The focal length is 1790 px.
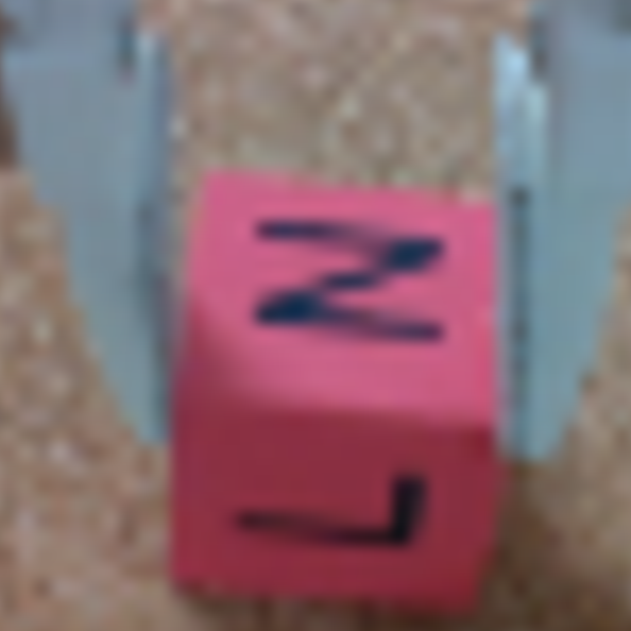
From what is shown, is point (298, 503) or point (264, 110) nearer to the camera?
point (298, 503)

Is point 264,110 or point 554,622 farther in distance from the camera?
point 264,110

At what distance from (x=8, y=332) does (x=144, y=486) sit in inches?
1.19

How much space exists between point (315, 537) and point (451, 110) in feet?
0.291

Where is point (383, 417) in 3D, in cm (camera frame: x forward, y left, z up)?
(18.1, -0.7, -1.0)

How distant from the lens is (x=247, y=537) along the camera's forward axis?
20.0 centimetres

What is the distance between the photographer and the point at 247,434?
18.5cm

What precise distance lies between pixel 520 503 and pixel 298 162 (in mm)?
66

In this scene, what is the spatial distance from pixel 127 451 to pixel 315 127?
0.066 metres

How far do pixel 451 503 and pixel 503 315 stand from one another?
21 mm

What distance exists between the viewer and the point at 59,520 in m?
0.209

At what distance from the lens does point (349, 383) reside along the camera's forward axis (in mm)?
182

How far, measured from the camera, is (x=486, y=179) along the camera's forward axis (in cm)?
25.6

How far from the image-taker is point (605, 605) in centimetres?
20.6

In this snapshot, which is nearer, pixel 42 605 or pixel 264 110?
pixel 42 605

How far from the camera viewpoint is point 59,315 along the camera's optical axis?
0.231 metres

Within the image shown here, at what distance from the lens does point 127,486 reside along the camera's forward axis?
213 millimetres

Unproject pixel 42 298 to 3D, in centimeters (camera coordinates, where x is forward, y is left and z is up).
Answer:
(23.3, 3.5, 0.2)

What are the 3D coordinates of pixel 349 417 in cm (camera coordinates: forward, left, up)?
(18.1, -0.3, -1.0)

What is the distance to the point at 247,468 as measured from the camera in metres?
0.190

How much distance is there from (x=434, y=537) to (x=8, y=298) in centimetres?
6.9
